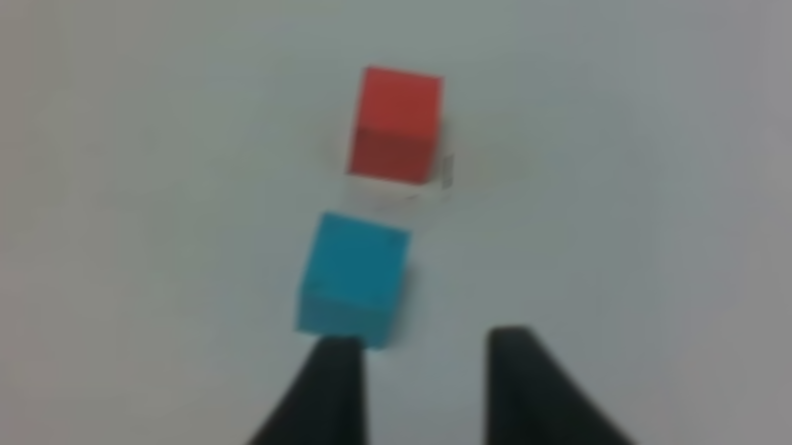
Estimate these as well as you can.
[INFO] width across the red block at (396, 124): 3.9 cm
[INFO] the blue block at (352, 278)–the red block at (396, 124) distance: 8.4 cm
